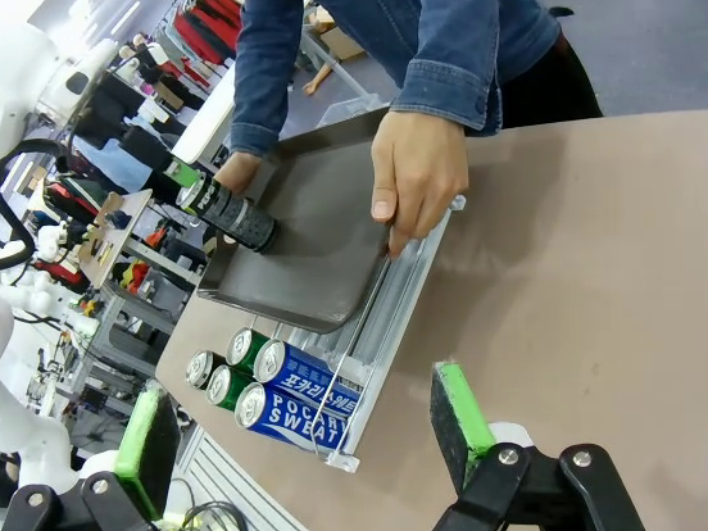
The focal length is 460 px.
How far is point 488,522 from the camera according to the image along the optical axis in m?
0.075

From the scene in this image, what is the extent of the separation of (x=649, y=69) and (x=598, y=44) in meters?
0.354

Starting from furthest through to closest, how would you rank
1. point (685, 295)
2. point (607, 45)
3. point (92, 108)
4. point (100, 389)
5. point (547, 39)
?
point (100, 389) > point (607, 45) > point (547, 39) > point (92, 108) > point (685, 295)

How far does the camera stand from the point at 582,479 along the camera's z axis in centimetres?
8.4

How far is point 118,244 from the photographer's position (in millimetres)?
2288

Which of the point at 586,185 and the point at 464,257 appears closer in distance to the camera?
the point at 586,185

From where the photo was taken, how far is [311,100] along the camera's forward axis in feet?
12.064

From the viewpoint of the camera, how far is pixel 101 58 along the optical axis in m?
0.434

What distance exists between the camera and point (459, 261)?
0.568 meters

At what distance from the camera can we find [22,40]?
1.281 feet

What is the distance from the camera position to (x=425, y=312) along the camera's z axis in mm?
567

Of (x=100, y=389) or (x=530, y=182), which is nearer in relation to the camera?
(x=530, y=182)

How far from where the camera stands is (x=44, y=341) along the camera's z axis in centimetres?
259.2

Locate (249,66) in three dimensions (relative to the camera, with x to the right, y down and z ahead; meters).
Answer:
(-0.167, -0.322, 0.696)

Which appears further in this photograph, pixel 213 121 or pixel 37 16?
pixel 37 16

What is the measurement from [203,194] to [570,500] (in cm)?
54.8

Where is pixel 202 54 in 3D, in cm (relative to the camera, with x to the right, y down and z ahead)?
(-135.3, -189.6, 376.2)

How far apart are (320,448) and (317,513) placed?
0.307 ft

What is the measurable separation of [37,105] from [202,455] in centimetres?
85.0

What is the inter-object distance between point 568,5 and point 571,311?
91.80 inches

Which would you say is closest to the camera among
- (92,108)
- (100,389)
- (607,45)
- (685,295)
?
(685,295)

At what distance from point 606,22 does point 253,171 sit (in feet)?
6.550

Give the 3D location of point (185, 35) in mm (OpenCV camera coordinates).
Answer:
(-1471, -2029, 3595)
